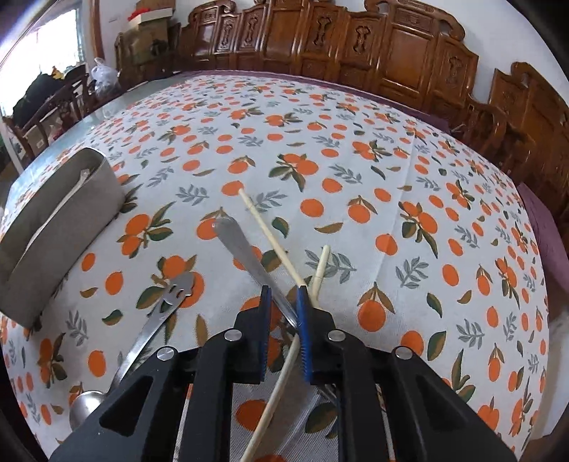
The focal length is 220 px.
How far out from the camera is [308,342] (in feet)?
0.258

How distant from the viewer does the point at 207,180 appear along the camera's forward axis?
8.09 inches

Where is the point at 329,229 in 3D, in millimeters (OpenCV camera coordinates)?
(37, -9, 173)

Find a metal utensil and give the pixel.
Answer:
(238,245)

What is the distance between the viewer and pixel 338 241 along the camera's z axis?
166mm

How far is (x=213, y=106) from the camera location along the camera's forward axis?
344mm

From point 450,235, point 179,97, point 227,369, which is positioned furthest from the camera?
point 179,97

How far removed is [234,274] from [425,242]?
0.164 metres

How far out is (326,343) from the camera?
7.6 centimetres

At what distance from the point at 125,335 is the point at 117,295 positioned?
3.4 centimetres

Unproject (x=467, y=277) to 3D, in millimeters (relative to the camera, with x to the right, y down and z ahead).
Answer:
(169, 35, 147)

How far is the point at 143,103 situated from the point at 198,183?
0.493m

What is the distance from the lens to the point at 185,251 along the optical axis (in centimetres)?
15.6

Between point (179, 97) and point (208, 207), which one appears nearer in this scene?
point (208, 207)

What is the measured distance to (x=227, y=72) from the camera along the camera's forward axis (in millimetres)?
1038

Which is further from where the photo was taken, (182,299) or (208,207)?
(208,207)

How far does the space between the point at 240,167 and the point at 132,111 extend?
46.6 centimetres

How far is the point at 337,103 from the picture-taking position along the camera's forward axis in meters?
0.367
